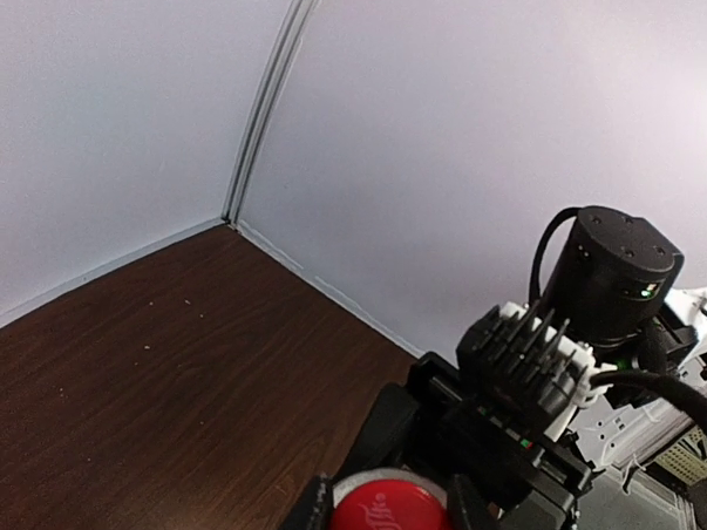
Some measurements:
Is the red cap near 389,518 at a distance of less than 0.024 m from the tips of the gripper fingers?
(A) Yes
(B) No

A

